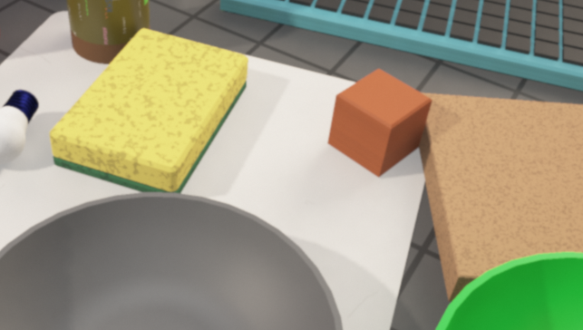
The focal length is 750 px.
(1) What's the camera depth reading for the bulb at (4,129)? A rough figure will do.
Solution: 39 cm
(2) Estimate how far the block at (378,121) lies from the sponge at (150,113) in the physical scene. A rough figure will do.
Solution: 12 cm
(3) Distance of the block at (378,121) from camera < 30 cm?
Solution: No
